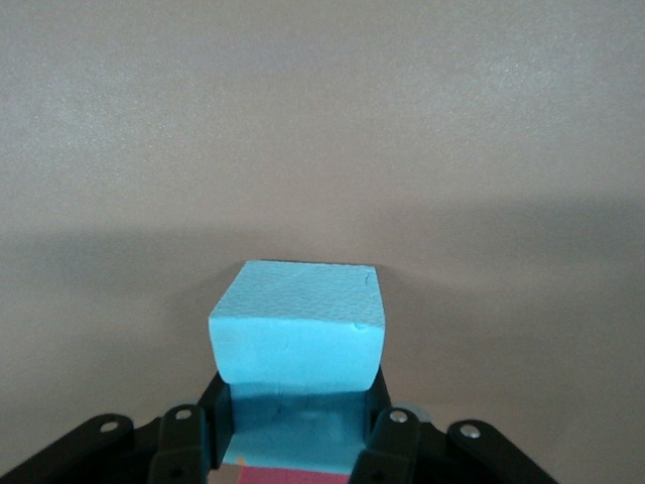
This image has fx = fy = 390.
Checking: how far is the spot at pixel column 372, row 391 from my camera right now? It's roughly 13.4 cm from the lens.
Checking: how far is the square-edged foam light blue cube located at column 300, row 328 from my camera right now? It's roughly 12.3 cm from the lens.
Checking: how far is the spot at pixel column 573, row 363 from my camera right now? It's roughly 19.5 cm from the lens.
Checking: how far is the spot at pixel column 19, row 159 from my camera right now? It's roughly 18.0 cm from the lens.
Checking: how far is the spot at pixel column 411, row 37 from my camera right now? It's roughly 16.6 cm from the lens.
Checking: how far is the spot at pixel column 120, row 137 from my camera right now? It's roughly 17.7 cm from the lens.
